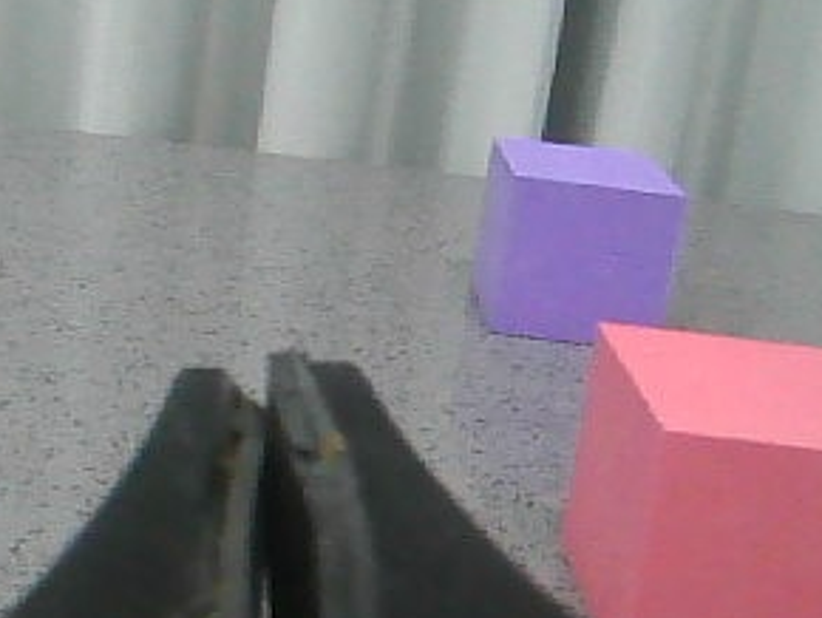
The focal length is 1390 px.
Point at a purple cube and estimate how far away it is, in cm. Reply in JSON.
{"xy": [582, 231], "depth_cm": 49.3}
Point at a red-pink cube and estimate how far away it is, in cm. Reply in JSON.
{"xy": [752, 508], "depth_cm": 29.5}
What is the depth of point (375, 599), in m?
0.079
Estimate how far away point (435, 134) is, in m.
0.741
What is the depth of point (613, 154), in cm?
53.4
